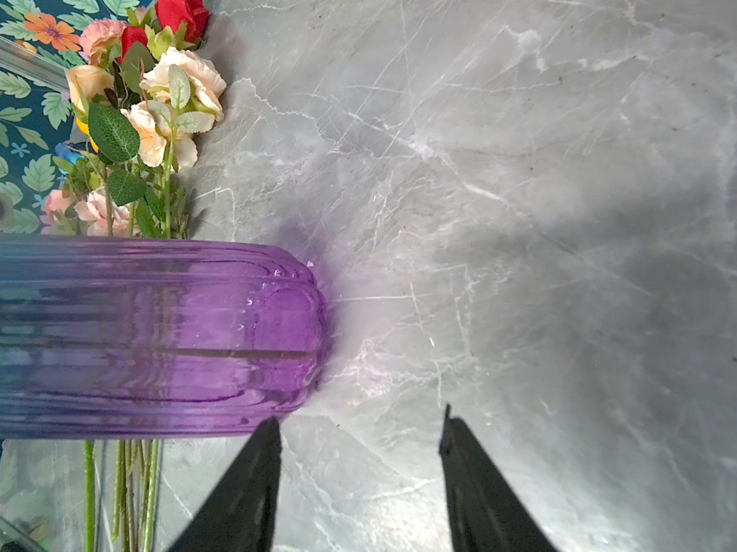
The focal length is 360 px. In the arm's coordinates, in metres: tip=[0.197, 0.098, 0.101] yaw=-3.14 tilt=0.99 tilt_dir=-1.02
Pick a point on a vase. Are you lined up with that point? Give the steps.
Vase: pixel (130, 347)
Going straight down, the gripper lands at: (481, 405)
Gap right in the image ≈ -0.130 m
Gap up in the image ≈ 0.024 m
Image right, in the arm's axes = (cos(yaw), sin(yaw)) = (cos(-3.14), sin(-3.14)) = (-1.000, -0.002)
Image up, in the arm's axes = (-sin(yaw), cos(yaw)) = (0.002, -1.000)
Move = gap right × image right + gap up × image up = -0.130 × (-1.000, -0.002) + 0.024 × (0.002, -1.000) = (0.130, -0.024) m
Target = tip + move = (0.197, 0.098) + (0.130, -0.024) = (0.327, 0.074) m
Length of the move = √(0.130² + (-0.024)²) = 0.132 m
Lined up (within 0.02 m)? 0.132 ≥ 0.02, so no
